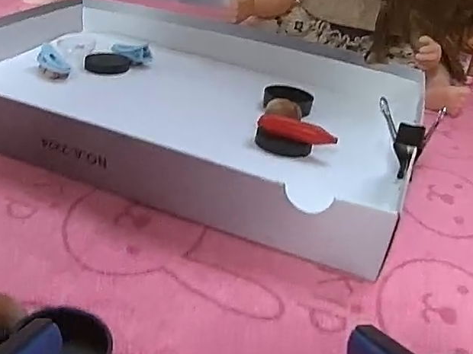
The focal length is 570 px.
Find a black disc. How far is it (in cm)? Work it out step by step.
Pixel: (108, 64)
Edge pixels: (84, 63), (132, 63)
Apparent size = 132 − 84 = 48 px
Actual size ≈ 3.5 cm
Depth = focal length × actual size / apparent size = 570 × 3.5 / 48 = 41.6 cm
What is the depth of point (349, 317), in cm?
21.4
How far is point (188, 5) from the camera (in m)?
0.594
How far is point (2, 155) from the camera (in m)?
0.285
